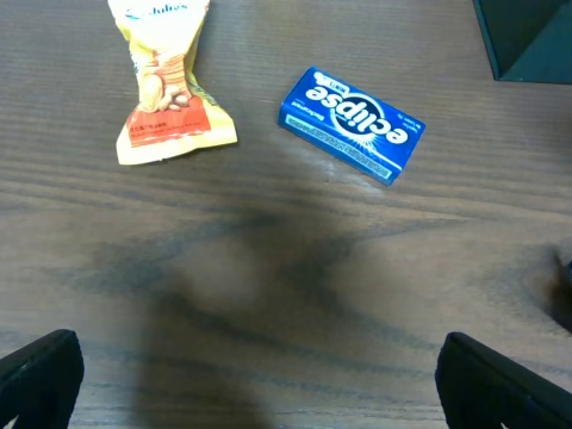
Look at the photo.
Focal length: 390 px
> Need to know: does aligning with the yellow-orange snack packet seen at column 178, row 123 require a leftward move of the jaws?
yes
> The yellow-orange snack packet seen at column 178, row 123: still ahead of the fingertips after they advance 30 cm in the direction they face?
no
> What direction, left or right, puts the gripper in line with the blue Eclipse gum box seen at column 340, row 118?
right
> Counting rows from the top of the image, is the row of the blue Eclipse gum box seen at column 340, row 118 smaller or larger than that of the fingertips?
smaller
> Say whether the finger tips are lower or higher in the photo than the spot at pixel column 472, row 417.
higher
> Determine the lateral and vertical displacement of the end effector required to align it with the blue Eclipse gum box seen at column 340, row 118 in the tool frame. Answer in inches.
right: 1.8 in and up: 1.0 in
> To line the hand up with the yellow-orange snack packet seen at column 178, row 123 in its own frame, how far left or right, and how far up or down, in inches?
left: 1.7 in and up: 1.0 in
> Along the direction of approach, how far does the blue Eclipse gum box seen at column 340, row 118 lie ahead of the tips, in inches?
~5.8 in
